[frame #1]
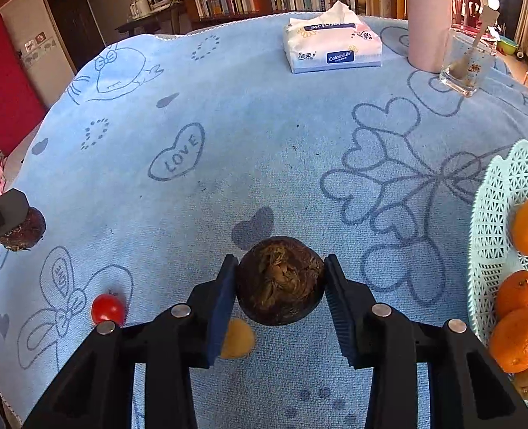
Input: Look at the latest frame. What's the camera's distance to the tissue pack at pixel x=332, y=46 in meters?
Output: 0.266
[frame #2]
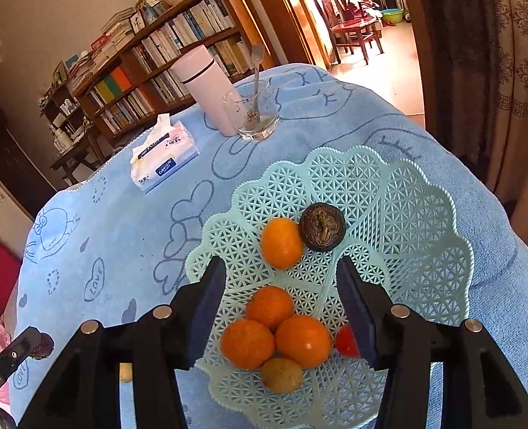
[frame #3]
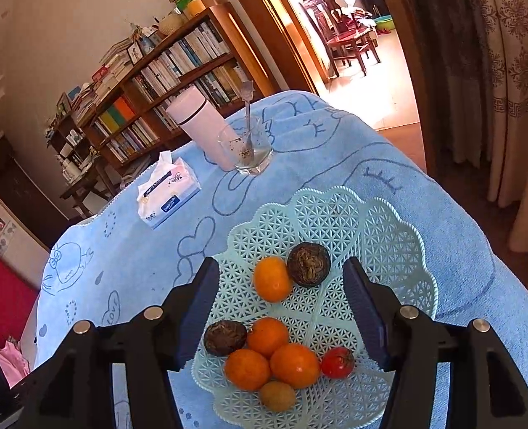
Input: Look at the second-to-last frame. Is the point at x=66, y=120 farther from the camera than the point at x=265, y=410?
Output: Yes
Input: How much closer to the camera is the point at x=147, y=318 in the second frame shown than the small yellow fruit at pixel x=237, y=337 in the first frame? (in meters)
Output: 0.060
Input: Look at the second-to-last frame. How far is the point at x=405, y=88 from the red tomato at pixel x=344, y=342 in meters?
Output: 2.100
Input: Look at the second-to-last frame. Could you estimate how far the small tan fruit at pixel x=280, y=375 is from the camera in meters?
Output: 0.142
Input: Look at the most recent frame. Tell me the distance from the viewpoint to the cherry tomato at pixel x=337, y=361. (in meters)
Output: 0.162
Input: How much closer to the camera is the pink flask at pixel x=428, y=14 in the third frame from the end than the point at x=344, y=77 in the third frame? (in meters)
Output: 2.143
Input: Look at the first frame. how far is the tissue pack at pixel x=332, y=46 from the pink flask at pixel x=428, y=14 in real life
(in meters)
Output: 0.141
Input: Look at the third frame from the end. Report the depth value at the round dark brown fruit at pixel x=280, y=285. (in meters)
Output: 0.104
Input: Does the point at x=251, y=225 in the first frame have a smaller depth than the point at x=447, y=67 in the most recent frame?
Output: Yes
